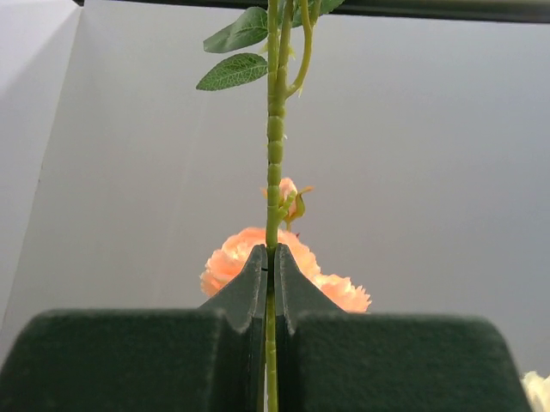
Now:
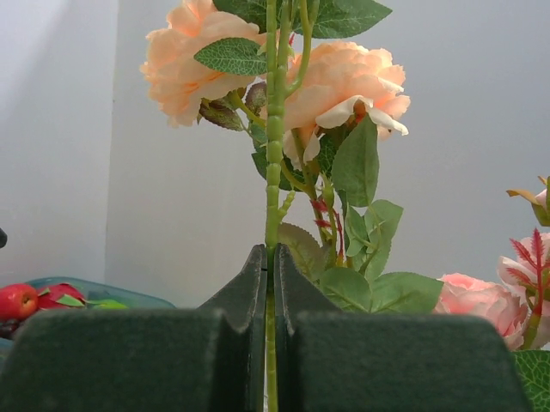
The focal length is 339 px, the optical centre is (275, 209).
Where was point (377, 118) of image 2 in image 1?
hidden
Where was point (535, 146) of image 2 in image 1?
[412, 280]
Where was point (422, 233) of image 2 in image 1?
hidden
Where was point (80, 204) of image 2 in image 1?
out of view
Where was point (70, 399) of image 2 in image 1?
on the gripper
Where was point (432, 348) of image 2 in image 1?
on the gripper
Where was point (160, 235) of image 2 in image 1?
hidden
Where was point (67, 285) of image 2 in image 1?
out of view
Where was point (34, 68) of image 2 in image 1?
out of view
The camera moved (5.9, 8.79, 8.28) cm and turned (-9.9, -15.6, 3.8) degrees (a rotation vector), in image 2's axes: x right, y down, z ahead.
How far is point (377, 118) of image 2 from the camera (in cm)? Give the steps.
Same point in image 1: hidden, so can't triangulate
Depth ≈ 15.7 cm
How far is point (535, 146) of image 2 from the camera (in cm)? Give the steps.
Same point in image 1: (412, 280)
Lens distortion: small
Corrected for the turn = (412, 280) rotated by (9.9, 15.6, -3.8) degrees = (535, 213)
Parallax in y = 213 − 146 = 67 px
Pixels from centre = 213 − 209 = 4 px
Depth = (focal length × move down − pixels from centre × move ahead) ÷ parallax = (339 × 8.79 − 4 × 8.28) ÷ 67 = (2979.81 − 33.12) ÷ 67 = 2946.69 ÷ 67 = 44.0 cm
